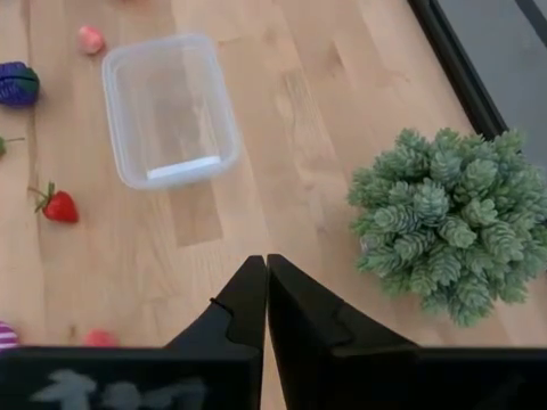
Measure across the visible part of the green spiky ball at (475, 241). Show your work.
Real size: about 13.9 cm
Endpoints: (394, 147), (524, 299)
Size in pixels = sqrt((524 - 394)^2 + (299 - 147)^2) = 200 px
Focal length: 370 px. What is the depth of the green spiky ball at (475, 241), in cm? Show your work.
Distance = focal length * real size / size in pixels = 370 * 13.9 / 200 = 25.7 cm
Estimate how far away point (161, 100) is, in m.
0.436
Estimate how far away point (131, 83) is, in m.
0.436
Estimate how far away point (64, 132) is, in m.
0.427
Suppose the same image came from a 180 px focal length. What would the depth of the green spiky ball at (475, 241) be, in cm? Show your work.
Distance = focal length * real size / size in pixels = 180 * 13.9 / 200 = 12.5 cm
